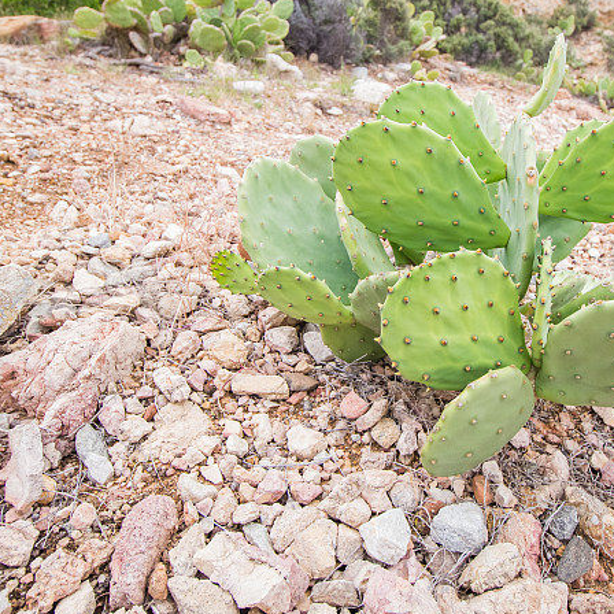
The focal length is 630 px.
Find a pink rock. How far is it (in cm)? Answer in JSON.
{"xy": [67, 372], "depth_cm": 84.5}
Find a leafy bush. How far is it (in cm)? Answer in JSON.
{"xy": [480, 25], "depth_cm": 412.6}
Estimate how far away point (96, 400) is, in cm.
84.5
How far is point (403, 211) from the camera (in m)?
0.86
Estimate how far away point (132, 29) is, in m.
2.41
